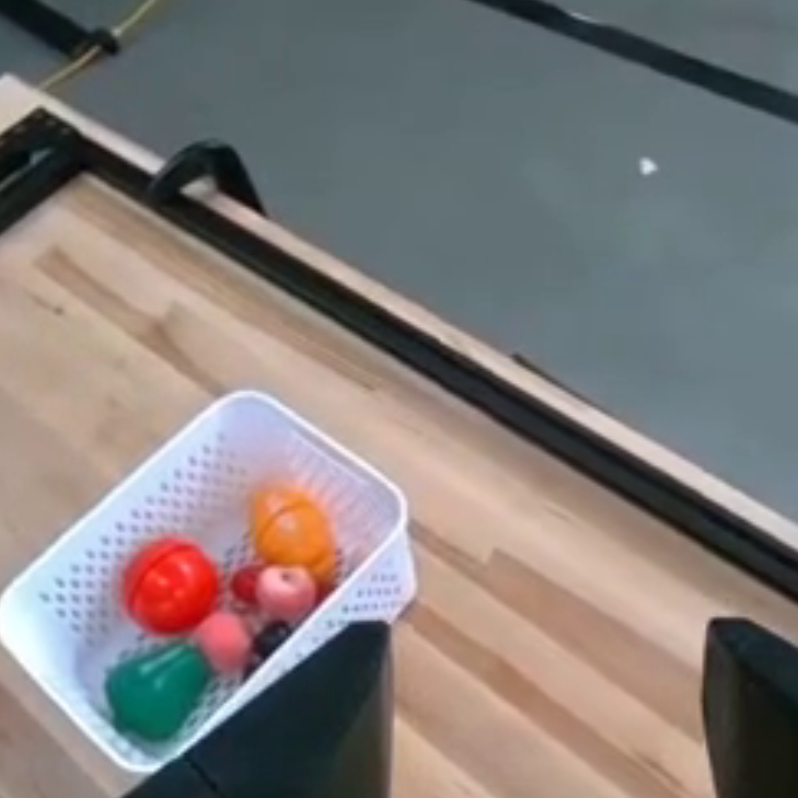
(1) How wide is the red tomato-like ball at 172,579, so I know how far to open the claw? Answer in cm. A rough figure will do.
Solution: Around 5 cm across.
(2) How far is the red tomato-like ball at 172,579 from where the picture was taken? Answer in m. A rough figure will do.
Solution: It's about 0.60 m away.
